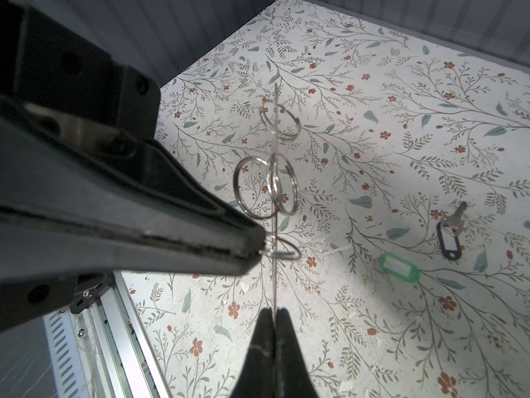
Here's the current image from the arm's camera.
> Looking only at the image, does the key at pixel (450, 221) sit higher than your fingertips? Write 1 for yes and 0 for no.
1
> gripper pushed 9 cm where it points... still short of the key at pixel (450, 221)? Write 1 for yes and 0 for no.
1
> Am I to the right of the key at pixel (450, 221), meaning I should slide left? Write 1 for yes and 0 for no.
0
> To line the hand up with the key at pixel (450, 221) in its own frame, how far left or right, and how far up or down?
right 23.7 cm / down 7.7 cm
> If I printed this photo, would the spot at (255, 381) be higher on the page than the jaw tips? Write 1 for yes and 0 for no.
0
